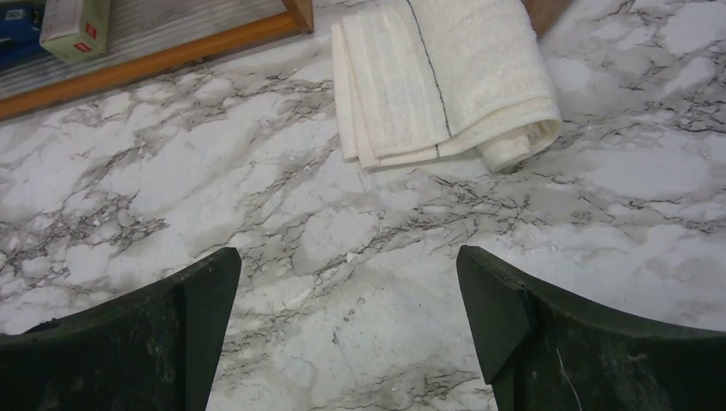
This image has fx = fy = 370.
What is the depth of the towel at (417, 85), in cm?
31.4
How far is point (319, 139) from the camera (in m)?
0.34
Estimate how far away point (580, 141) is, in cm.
28.6
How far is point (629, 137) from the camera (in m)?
0.28
